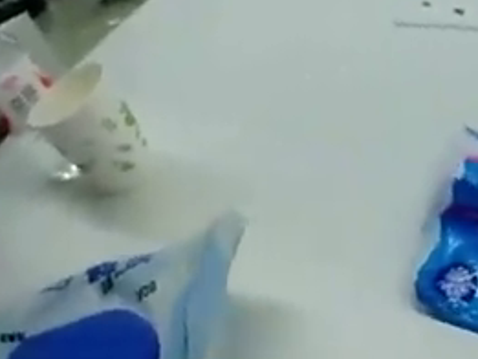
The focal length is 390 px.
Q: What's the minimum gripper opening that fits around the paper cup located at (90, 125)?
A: Around 2.1 inches.
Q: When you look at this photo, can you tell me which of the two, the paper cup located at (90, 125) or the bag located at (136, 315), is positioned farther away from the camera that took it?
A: The paper cup.
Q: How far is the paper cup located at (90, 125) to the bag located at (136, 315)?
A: Around 5.2 inches.
